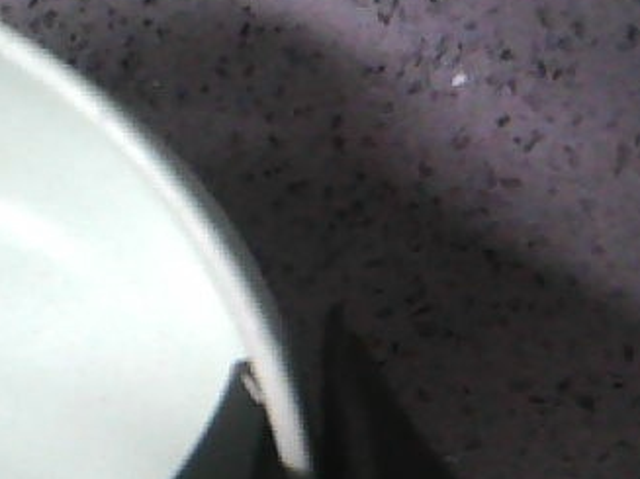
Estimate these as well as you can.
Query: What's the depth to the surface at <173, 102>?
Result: 169 mm from the camera.
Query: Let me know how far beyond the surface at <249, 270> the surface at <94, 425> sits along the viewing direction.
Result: Just about 47 mm.
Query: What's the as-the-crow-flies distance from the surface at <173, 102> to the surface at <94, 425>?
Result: I'd say 57 mm.
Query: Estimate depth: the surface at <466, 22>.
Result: 160 mm.
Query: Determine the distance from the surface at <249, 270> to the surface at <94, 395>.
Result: Somewhere around 57 mm.
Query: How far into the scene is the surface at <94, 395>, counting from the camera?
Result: 151 mm or so.
